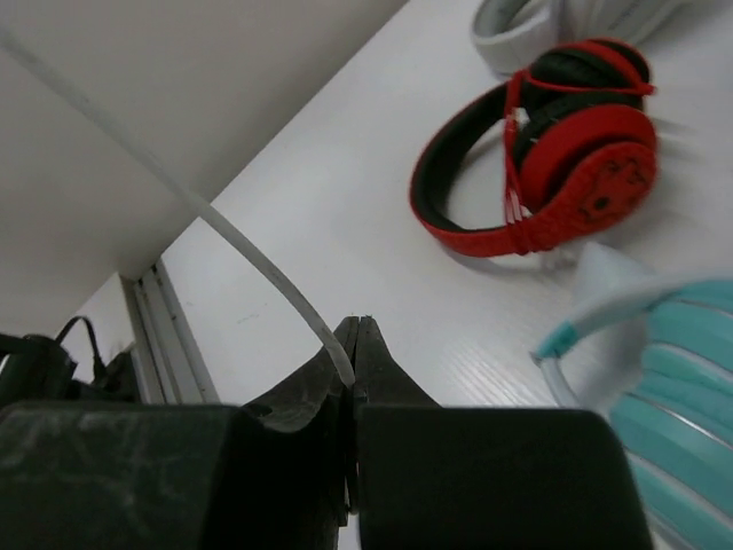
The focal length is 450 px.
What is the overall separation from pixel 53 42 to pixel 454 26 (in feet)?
1.605

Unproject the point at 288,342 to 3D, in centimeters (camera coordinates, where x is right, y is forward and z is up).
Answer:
(-8.1, 41.3, -6.4)

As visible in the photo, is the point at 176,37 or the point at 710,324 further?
the point at 176,37

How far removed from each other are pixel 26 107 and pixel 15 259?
20.7cm

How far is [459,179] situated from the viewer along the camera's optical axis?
0.407m

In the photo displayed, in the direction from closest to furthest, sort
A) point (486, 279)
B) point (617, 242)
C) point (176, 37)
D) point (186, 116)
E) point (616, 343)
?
1. point (616, 343)
2. point (617, 242)
3. point (486, 279)
4. point (176, 37)
5. point (186, 116)

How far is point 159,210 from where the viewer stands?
677mm

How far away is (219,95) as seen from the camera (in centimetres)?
65.4

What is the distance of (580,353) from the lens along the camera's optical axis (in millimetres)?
272

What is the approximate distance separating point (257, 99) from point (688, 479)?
0.689 meters

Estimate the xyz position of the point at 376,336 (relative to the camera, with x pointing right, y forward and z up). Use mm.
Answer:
(0, 125, -18)

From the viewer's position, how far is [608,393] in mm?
252

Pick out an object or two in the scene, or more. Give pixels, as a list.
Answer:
- white cable (270, 275)

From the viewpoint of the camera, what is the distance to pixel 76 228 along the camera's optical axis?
2.070 feet

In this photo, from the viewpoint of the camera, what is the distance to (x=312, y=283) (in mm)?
440

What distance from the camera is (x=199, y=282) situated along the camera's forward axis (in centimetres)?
55.5

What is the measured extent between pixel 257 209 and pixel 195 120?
0.636 feet

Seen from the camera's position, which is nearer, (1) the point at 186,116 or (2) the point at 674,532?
(2) the point at 674,532
